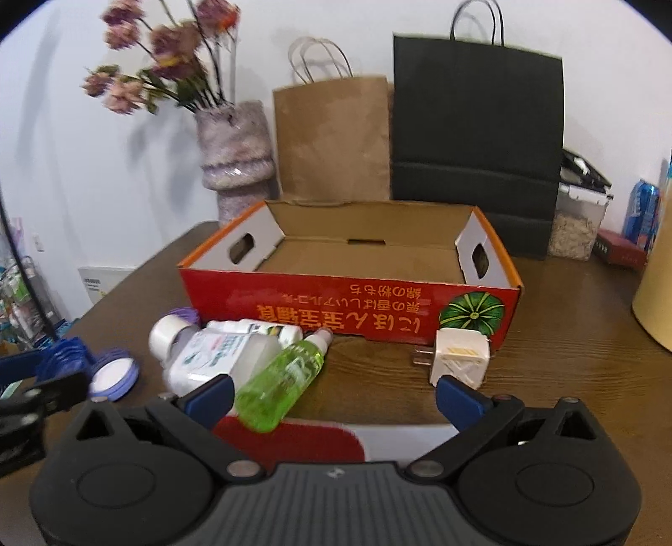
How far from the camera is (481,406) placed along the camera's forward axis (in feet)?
0.298

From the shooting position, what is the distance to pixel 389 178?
46.6 centimetres

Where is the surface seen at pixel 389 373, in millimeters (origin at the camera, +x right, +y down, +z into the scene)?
(45, 60, 265)

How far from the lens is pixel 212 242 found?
35.2 cm

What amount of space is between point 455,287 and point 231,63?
60.1 centimetres

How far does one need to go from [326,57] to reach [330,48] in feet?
0.064

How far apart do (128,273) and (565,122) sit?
1.228m

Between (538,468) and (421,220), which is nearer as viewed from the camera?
(538,468)

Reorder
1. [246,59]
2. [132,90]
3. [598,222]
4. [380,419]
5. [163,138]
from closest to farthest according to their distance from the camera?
[380,419] < [132,90] < [598,222] < [246,59] < [163,138]

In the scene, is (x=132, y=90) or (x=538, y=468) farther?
(x=132, y=90)

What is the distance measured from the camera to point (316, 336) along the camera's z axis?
0.273 metres

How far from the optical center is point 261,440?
0.597ft

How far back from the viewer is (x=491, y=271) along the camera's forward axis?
0.301 meters

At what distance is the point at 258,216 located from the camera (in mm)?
452

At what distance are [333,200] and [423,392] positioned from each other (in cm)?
36.9

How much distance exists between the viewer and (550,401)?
21.6 centimetres

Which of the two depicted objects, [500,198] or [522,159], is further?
[500,198]

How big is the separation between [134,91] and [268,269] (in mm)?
389

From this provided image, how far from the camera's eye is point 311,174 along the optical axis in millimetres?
503

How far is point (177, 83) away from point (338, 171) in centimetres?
34.4

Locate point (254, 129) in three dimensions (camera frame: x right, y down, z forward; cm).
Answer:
(-14.0, -29.5, 45.7)

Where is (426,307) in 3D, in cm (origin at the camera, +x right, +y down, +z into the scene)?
(7.7, 0.3, 25.9)

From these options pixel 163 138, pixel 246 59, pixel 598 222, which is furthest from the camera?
pixel 163 138
